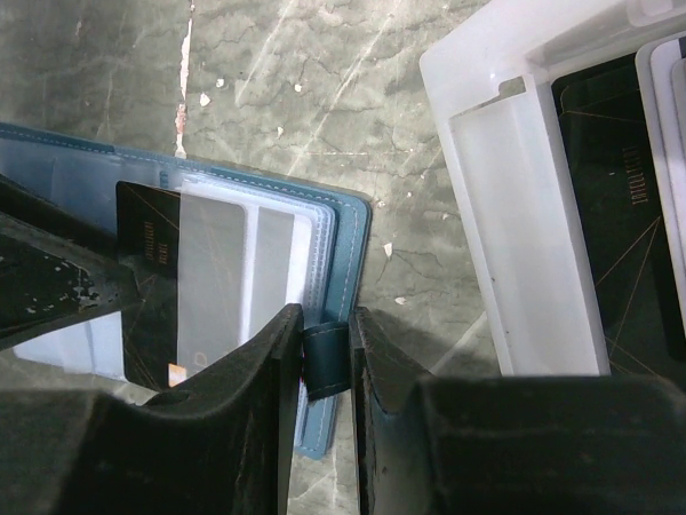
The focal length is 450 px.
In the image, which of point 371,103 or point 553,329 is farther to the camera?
point 371,103

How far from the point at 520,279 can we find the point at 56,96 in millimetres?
185

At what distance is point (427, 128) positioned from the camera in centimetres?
13.2

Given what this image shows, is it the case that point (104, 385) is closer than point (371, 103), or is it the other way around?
point (371, 103)

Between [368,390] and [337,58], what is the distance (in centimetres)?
10.1

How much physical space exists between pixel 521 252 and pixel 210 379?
0.068 m

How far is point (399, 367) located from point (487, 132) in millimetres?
50

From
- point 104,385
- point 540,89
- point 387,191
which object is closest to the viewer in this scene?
point 540,89

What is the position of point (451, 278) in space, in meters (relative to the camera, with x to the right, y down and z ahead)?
(0.034, 0.007, 0.141)

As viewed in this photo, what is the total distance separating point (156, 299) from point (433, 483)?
16.3 centimetres

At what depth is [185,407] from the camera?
40 mm

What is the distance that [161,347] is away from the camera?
179mm

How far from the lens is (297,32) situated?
5.41 inches

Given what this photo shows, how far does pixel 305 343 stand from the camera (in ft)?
0.448

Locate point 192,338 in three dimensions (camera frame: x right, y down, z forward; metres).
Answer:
(-0.058, 0.031, 0.172)

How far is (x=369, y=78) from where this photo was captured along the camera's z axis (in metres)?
0.134

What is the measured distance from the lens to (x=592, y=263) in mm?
118

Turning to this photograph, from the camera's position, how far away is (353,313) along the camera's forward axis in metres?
0.137

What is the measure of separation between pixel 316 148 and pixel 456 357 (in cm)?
8.2

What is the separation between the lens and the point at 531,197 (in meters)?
0.086

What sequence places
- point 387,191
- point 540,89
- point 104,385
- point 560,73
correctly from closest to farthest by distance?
point 540,89
point 560,73
point 387,191
point 104,385

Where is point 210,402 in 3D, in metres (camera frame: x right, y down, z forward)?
(-0.021, 0.024, 0.073)

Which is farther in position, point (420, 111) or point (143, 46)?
point (143, 46)
